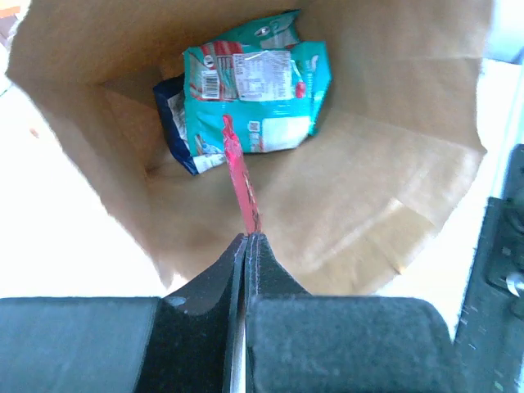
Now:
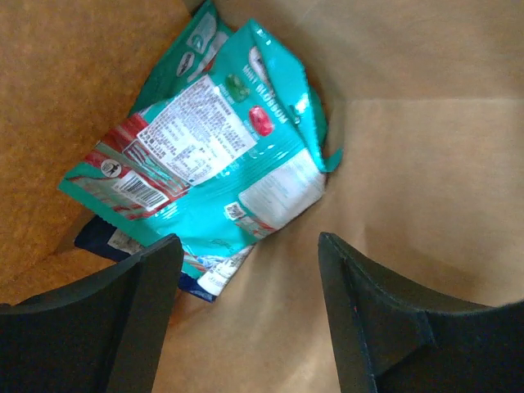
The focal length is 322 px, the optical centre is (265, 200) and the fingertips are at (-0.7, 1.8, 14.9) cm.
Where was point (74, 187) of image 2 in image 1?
[187, 58]
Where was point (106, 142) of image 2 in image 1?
[213, 45]
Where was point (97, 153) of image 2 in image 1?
[208, 48]
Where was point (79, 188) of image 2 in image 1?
[188, 60]
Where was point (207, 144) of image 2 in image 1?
[267, 83]
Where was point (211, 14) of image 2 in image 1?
[292, 17]
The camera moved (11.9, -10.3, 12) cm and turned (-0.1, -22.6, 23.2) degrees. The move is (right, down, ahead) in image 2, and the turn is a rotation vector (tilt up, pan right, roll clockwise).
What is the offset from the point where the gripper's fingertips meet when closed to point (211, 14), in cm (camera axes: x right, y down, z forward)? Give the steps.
Same point in image 1: (292, 17)
Lens distortion: small
Corrected for the turn = (292, 17) rotated by (0.1, 22.6, -23.2) degrees = (343, -18)
Shift in x = 343 - 211 = 132 px
Pixels from centre = 343 - 265 = 78 px
Depth = (focal length × move right - pixels from centre × move ahead) / shift = (322 × 11.9 - 78 × 12) / 132 = (3831.8 - 936) / 132 = 2895.8 / 132 = 21.9 cm
Right of the camera ≈ -3.7 cm
Down from the camera ≈ -12.8 cm
Offset = (right, down, depth) - fingertips = (-3.7, -12.8, 21.9) - (-0.7, 1.8, 14.9) = (-3.0, -14.6, 7.0) cm
Would closing now pinch that exact spot? no
